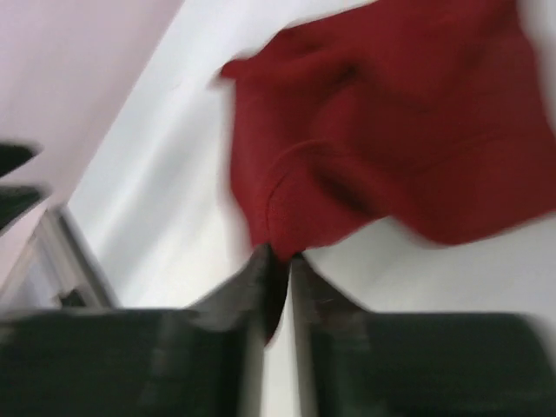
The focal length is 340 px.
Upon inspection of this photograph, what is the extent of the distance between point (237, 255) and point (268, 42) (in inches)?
10.89

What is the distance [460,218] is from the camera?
0.29m

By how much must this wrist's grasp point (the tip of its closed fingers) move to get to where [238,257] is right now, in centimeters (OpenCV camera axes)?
(-5.3, 4.1, 27.5)

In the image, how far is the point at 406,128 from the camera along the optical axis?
323mm

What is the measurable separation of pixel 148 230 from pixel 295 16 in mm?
371

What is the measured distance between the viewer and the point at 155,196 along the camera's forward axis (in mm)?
528

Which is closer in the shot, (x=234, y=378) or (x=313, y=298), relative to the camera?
(x=234, y=378)

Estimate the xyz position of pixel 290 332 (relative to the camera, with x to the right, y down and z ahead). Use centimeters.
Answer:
(0.9, 13.3, 37.1)

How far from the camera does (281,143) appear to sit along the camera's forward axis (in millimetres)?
277

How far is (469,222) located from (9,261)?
85.4 centimetres

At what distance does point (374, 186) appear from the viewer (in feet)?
0.95

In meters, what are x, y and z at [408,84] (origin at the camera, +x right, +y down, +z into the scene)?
(0.122, -0.121, 0.324)

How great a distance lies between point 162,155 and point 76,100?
230mm

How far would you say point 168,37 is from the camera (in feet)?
1.90

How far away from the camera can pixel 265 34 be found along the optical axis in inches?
18.16

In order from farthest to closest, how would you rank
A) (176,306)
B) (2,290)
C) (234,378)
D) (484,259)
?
(2,290)
(176,306)
(484,259)
(234,378)

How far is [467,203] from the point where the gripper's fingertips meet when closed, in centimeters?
21.3

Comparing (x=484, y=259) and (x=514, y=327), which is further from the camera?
(x=484, y=259)

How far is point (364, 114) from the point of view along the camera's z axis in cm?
33.5

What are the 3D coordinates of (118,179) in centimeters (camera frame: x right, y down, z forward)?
(-28.3, -5.5, 58.6)

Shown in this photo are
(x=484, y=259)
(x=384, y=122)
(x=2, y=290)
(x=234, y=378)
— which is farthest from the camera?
(x=2, y=290)

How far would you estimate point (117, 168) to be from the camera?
0.59 m

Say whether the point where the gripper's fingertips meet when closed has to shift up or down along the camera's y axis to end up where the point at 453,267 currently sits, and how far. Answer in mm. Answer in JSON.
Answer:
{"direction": "down", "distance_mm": 33}

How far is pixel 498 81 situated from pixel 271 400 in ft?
1.28

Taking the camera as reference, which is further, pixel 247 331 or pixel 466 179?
pixel 466 179

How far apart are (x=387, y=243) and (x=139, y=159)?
1.407 ft

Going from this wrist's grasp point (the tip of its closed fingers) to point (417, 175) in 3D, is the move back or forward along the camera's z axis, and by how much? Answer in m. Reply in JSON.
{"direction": "forward", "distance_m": 0.161}
